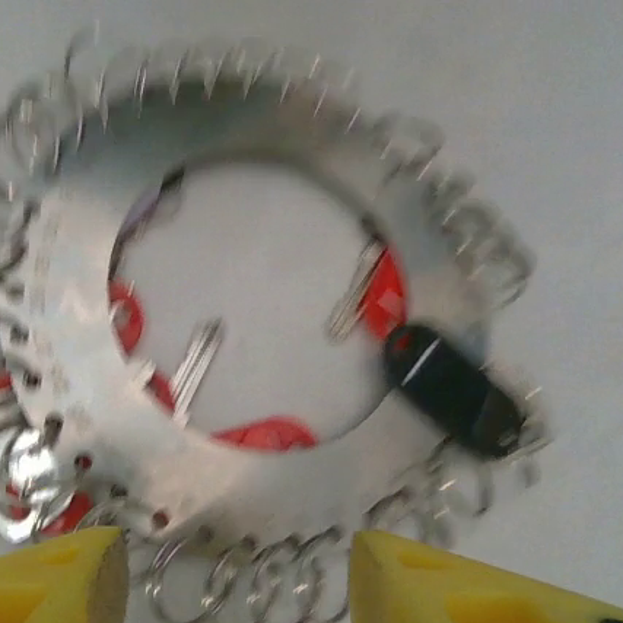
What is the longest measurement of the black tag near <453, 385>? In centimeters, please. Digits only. 4.8
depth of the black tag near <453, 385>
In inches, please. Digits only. 6.3
